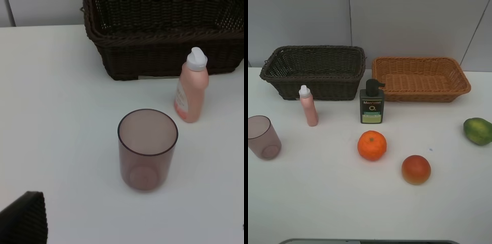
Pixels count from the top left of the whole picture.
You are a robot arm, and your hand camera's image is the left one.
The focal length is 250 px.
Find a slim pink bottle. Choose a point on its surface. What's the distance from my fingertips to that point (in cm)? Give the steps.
Where the fingertips would meet: at (146, 195), depth: about 11.7 cm
Slim pink bottle: at (192, 86), depth: about 39.0 cm
Forward = object depth - fingertip depth = 39.0 - 11.7 = 27.3 cm
Right of the fingertips: about 8.5 cm
Down from the fingertips: about -7.8 cm
Total distance = sqrt(forward^2 + right^2 + down^2) = sqrt(27.3^2 + 8.5^2 + (-7.8)^2) = 29.6 cm
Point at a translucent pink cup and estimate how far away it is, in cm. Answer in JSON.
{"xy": [147, 148], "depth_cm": 36.3}
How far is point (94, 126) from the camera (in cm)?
43.3
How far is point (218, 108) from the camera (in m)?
0.469
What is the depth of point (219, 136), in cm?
42.9
